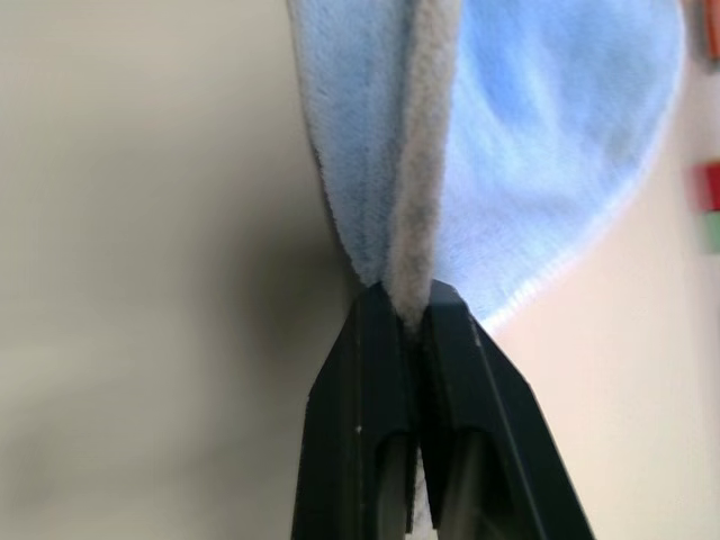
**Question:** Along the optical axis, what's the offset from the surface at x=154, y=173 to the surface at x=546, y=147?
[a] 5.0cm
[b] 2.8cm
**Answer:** a

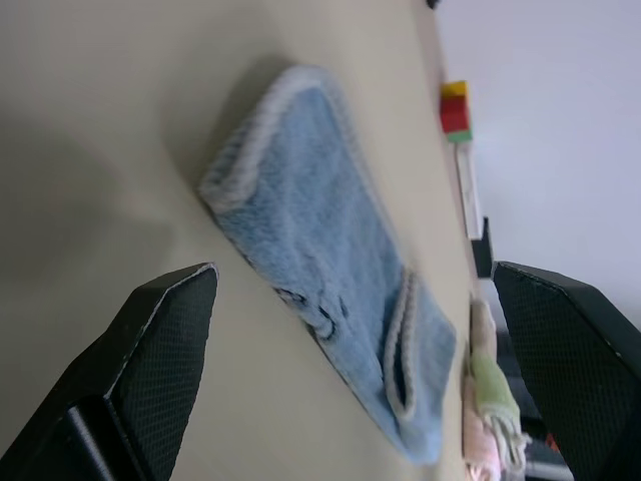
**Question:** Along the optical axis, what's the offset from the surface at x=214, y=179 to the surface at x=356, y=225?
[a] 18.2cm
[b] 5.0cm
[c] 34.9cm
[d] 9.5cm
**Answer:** d

